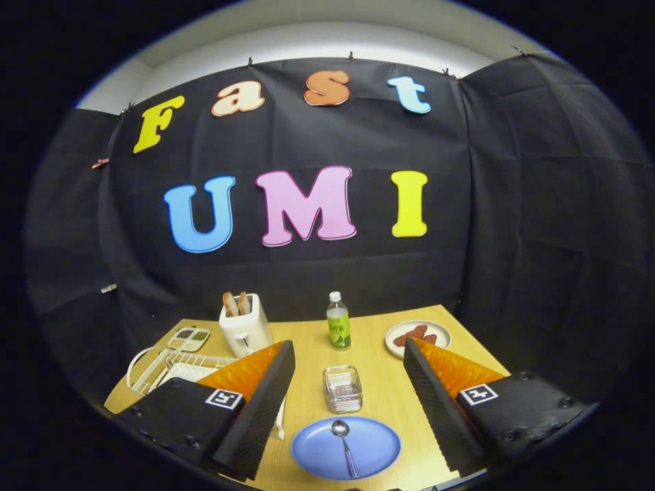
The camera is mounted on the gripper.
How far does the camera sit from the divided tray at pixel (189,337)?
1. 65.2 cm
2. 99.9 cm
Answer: 1
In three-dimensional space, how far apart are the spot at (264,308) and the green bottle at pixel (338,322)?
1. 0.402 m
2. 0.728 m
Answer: 1
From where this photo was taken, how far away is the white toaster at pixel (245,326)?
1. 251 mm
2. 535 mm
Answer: 2
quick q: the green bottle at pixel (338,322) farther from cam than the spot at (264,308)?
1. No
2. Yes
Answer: 1
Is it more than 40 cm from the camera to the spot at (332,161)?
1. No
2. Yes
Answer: 2
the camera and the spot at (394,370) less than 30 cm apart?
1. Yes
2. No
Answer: 2
